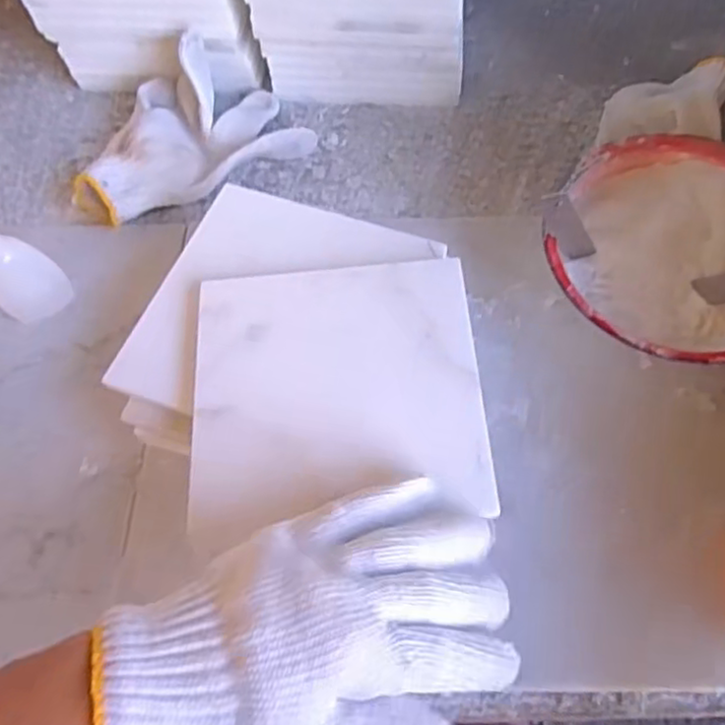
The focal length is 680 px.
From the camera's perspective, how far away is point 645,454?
15.85 inches

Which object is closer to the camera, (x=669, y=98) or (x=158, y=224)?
(x=669, y=98)

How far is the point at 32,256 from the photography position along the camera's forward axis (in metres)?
0.436

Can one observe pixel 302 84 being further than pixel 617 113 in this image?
Yes

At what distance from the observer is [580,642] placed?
0.362 metres

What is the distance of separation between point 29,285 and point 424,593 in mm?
318

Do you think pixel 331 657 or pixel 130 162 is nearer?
pixel 331 657

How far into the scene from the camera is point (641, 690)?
1.148ft

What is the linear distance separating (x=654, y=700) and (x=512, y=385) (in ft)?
0.615

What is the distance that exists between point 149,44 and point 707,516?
514 mm

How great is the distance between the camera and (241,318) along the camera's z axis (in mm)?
386

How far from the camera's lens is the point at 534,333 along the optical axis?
435 millimetres

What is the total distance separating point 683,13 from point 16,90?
57.5cm

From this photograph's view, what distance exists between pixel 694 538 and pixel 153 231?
0.412 metres

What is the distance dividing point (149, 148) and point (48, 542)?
27.5 centimetres

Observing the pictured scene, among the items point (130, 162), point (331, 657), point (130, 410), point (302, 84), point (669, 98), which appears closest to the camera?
point (331, 657)

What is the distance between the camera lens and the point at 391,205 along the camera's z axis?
50.3 centimetres

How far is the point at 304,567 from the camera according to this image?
26.8cm

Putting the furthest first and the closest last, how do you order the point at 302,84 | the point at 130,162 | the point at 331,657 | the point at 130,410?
the point at 302,84
the point at 130,162
the point at 130,410
the point at 331,657

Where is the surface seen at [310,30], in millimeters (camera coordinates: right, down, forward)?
(-38, -246, 502)

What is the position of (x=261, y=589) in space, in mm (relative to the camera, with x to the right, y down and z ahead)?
(-37, 85, 260)

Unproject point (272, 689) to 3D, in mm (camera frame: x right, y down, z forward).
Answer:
(-31, 113, 242)

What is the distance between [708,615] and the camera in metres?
0.357
